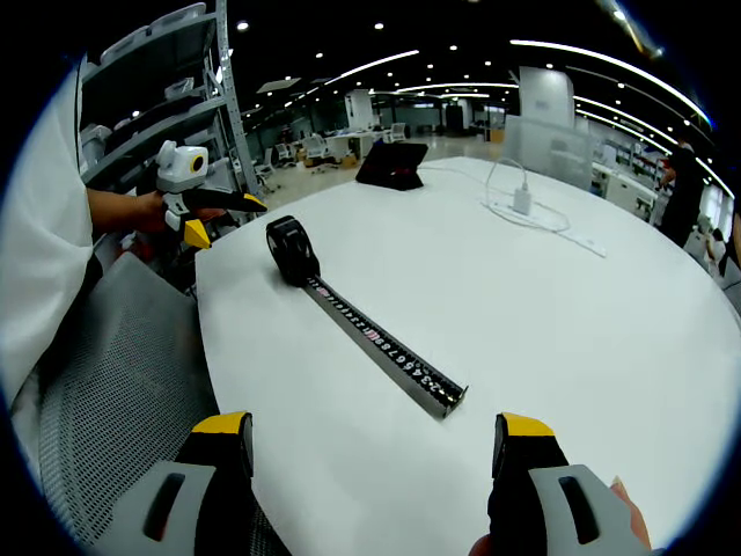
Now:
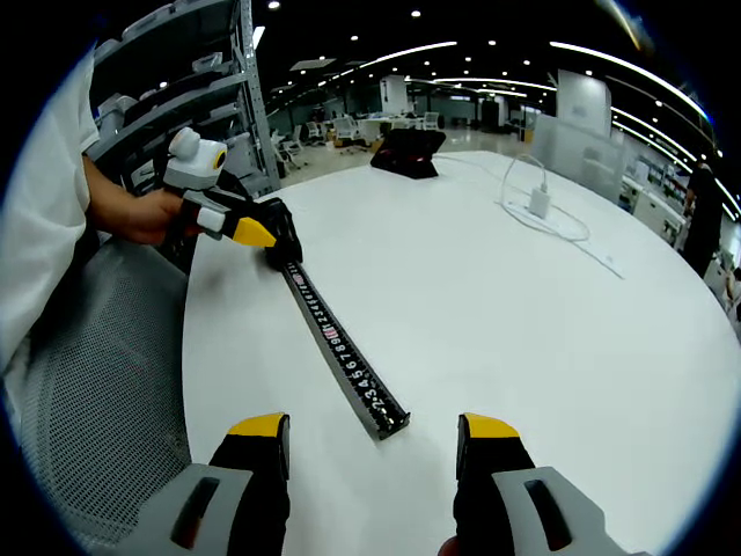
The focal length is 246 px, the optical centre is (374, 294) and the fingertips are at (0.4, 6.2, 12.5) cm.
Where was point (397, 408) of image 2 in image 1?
[454, 386]
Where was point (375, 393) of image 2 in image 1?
[430, 378]
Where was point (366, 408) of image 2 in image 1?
[427, 392]
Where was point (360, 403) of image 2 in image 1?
[420, 389]
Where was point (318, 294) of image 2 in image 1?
[348, 303]
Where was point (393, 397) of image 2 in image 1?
[447, 378]
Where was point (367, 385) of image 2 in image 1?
[421, 373]
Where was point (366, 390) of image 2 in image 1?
[421, 378]
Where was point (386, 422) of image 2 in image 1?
[447, 400]
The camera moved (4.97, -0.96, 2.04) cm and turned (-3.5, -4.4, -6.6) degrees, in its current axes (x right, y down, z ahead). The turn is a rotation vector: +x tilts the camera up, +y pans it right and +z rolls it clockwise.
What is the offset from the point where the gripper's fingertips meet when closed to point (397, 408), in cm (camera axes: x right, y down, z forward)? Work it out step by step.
Same point in image 1: (454, 386)
Lens distortion: small
Without the rotation = (454, 386) rotated by (3.5, 4.4, 6.6) degrees = (463, 381)
Disparity in x = 463 − 397 = 66 px
Pixels from centre = 463 − 374 = 89 px
Depth = (focal length × move right − pixels from centre × move ahead) ÷ disparity = (246 × 4.97 − 89 × 2.04) ÷ 66 = (1222.62 − 181.56) ÷ 66 = 1041.06 ÷ 66 = 15.8 cm
Right of the camera ≈ 1.6 cm
Down from the camera ≈ 8.0 cm
Offset = (right, down, depth) − fingertips = (1.6, 8.0, 15.8) − (0.4, 6.2, 12.5) = (1.2, 1.8, 3.3) cm
Would closing now pinch that exact spot? no
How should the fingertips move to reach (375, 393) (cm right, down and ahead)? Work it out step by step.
Same point in image 1: (430, 378)
Lens distortion: small
Without the rotation = (430, 378) rotated by (3.5, 4.4, 6.6) degrees = (440, 370)
Disparity in x = 440 − 375 = 65 px
Pixels from centre = 440 − 374 = 66 px
Depth = (focal length × move right − pixels from centre × move ahead) ÷ disparity = (246 × 4.97 − 66 × 2.04) ÷ 65 = (1222.62 − 134.64) ÷ 65 = 1087.98 ÷ 65 = 16.7 cm
Right of the camera ≈ 0.1 cm
Down from the camera ≈ 7.1 cm
Offset = (right, down, depth) − fingertips = (0.1, 7.1, 16.7) − (0.4, 6.2, 12.5) = (-0.3, 0.9, 4.2) cm
Would closing now pinch that exact spot? no
